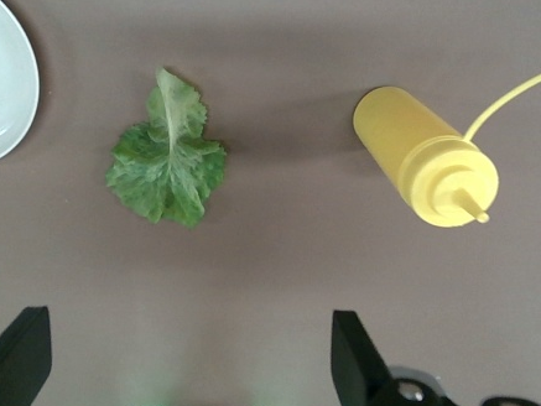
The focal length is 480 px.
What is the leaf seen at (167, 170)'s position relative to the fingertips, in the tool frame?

left 0.05 metres; up 0.00 metres; forward 0.32 metres

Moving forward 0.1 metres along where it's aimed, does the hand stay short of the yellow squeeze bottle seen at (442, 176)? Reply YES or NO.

YES

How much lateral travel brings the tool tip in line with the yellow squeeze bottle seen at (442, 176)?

right 0.16 metres

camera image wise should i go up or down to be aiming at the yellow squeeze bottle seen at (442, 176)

up

